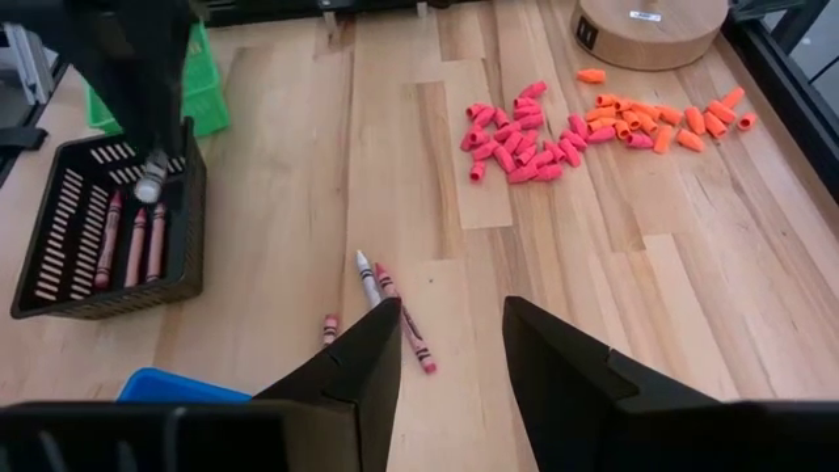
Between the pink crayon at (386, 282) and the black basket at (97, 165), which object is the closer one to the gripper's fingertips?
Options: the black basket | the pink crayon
the pink crayon
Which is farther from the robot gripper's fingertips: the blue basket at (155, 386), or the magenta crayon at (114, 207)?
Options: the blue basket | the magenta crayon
the magenta crayon
